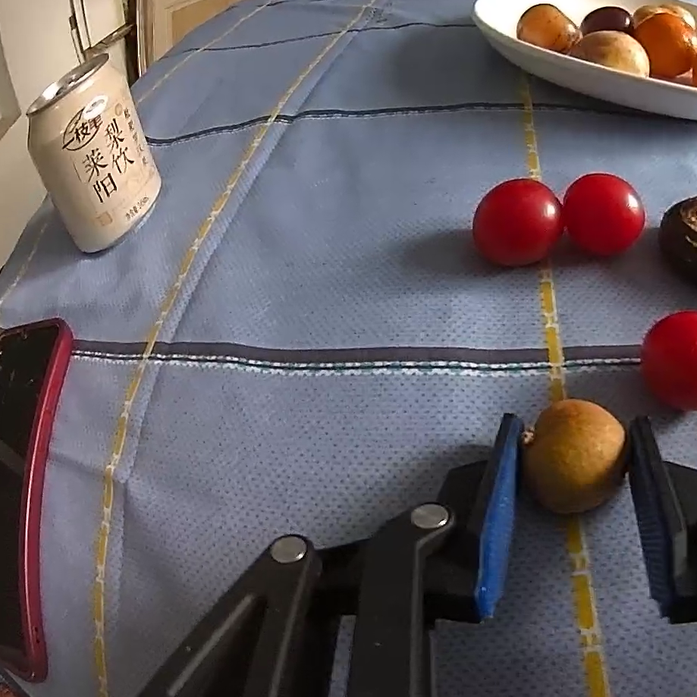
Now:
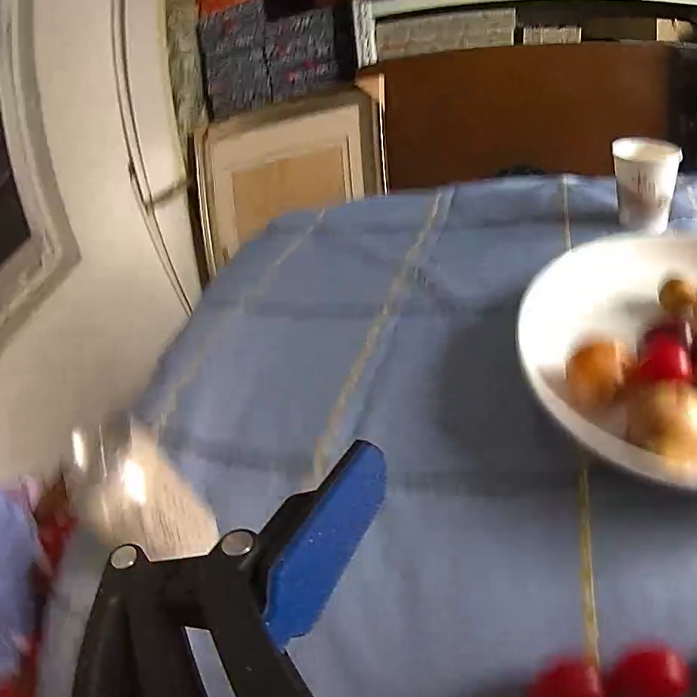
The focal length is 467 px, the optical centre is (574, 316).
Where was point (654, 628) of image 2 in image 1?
hidden
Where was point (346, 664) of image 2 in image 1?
[274, 248]
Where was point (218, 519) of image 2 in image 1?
[162, 177]
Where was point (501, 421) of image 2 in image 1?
[452, 76]
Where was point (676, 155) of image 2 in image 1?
out of view
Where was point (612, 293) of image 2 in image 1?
hidden
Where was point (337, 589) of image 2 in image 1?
[277, 190]
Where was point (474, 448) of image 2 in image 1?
[425, 89]
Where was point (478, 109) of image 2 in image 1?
out of view
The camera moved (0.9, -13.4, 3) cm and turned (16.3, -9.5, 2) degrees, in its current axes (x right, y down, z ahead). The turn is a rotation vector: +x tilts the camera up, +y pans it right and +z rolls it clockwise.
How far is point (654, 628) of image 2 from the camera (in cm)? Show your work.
Match in image 1: hidden, so can't triangulate
Depth: about 17.4 cm
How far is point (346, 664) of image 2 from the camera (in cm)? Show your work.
Match in image 1: (274, 248)
Lens distortion: too large to triangulate
Depth: about 15.0 cm
